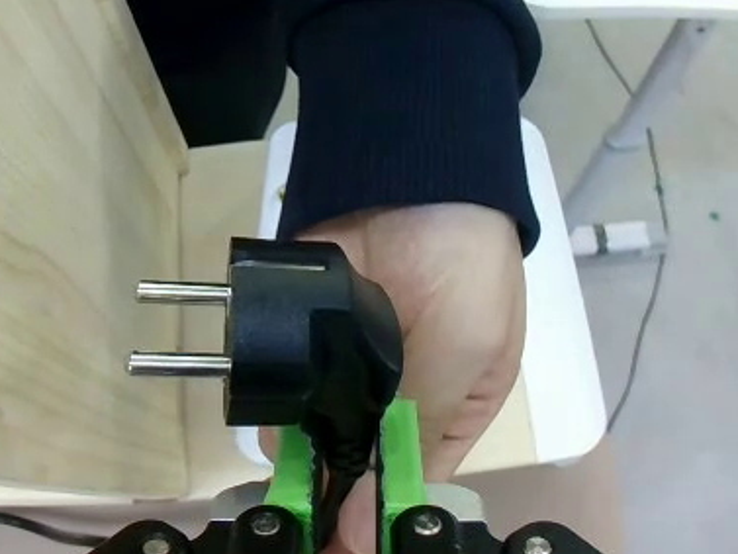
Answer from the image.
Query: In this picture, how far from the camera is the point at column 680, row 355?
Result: 133.7 cm.
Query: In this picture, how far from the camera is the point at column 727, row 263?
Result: 140.1 cm.
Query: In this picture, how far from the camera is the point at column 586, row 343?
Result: 36.7 cm.
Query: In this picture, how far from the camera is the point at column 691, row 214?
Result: 143.4 cm.
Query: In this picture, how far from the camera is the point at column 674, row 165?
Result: 147.1 cm.
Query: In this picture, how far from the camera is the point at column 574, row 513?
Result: 39.1 cm.
